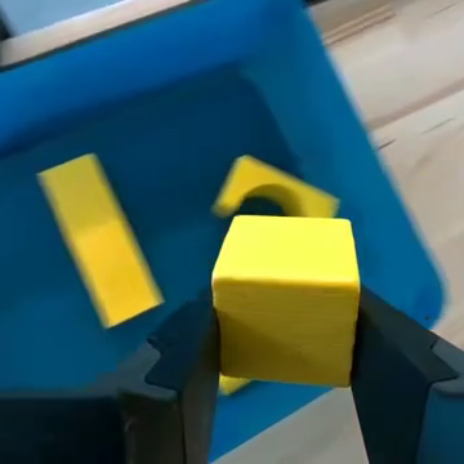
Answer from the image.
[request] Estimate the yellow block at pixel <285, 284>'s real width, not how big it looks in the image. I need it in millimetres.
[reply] approx. 30 millimetres
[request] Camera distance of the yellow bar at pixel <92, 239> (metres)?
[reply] approx. 0.221 metres
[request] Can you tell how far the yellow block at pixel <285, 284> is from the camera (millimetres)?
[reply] approx. 85 millimetres
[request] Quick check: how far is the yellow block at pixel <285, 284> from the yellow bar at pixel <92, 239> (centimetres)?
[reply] approx. 16.2 centimetres
